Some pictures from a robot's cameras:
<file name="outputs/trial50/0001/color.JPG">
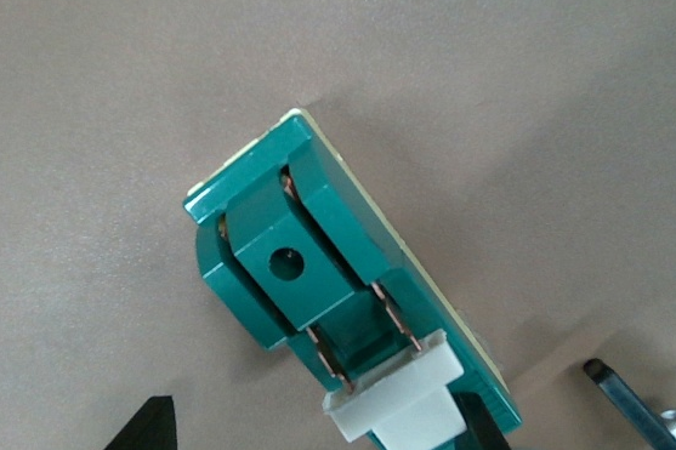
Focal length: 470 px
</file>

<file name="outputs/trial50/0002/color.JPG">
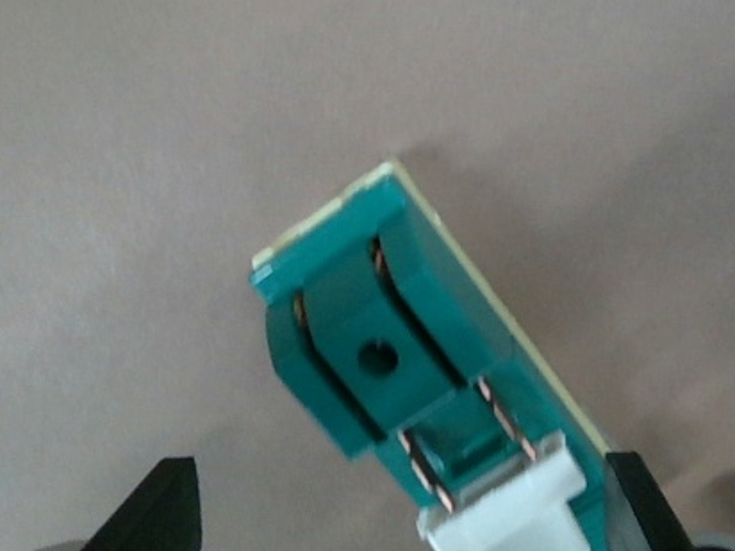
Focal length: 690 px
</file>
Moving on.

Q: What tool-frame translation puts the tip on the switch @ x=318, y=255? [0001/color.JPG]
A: right 4 mm, then up 59 mm, then back 43 mm
